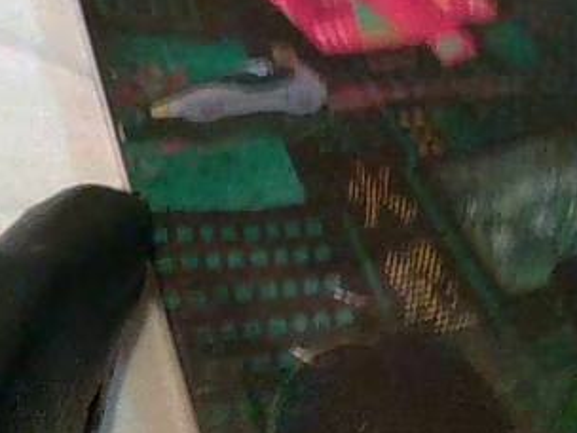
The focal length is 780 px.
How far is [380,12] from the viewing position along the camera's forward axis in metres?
0.13

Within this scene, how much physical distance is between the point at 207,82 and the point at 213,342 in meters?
0.04

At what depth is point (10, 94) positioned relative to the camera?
12.1cm

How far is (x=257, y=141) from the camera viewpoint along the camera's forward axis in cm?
11.4

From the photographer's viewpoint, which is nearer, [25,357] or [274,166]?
[25,357]

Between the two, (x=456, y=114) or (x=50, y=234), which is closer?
(x=50, y=234)

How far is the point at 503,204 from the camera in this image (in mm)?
109

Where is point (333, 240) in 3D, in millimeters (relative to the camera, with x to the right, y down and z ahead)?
(6, 3, 106)

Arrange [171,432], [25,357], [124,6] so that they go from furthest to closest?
[124,6] → [171,432] → [25,357]

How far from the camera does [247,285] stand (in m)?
0.10

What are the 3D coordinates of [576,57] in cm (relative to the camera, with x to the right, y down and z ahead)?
(4.7, -2.6, 12.3)

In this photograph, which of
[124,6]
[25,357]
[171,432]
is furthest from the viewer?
[124,6]

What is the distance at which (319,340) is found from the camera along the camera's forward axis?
0.322ft

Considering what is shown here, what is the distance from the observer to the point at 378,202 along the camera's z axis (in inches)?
4.26

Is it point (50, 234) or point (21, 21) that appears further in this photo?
point (21, 21)

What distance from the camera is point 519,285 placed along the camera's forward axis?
4.03 inches

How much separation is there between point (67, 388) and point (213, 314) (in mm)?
28

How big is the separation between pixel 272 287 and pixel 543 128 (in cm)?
4.9

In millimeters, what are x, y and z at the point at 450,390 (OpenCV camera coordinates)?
(19, 21, 94)

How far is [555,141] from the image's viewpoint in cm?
11.5

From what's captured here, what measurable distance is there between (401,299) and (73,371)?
0.04m

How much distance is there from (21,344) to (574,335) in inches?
2.59
